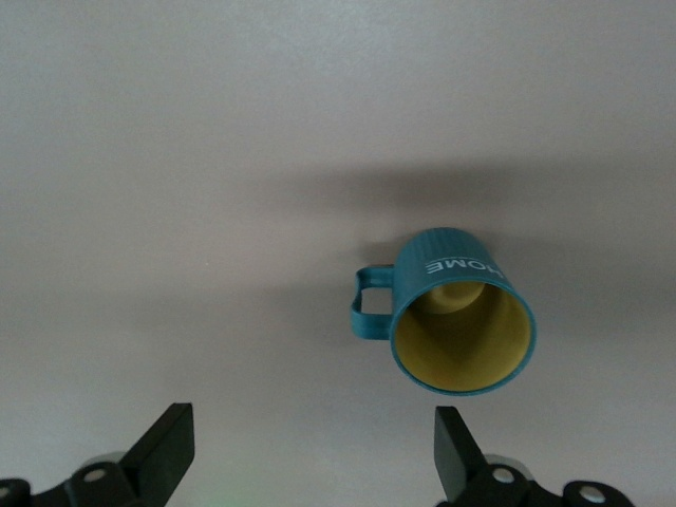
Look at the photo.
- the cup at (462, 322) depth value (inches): 12.5
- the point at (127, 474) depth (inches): 4.3
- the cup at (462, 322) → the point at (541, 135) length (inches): 5.7
